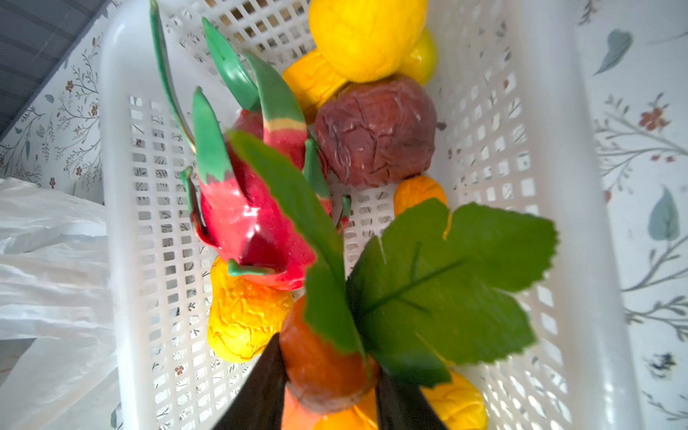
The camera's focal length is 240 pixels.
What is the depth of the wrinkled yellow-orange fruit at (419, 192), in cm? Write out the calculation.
True size ~ 3.1 cm
Opposite edges: (393, 199), (441, 188)
Apparent size = sqrt((441 - 393)**2 + (199 - 188)**2) = 49 px
Depth = focal length * true size / apparent size = 240 * 3.1 / 49 = 15.2 cm
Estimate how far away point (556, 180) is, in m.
0.09
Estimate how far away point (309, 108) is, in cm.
18.3
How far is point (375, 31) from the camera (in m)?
0.12
